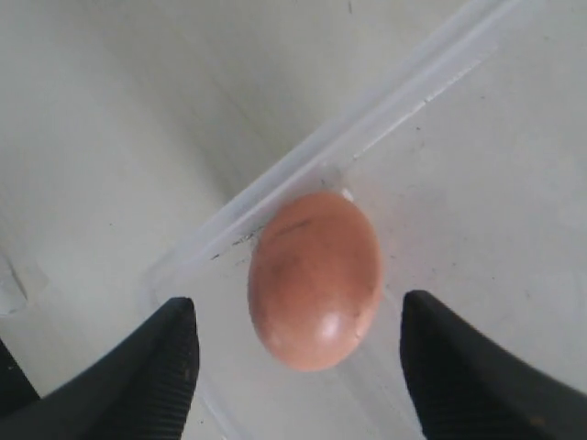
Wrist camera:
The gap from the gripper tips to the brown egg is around 15mm.
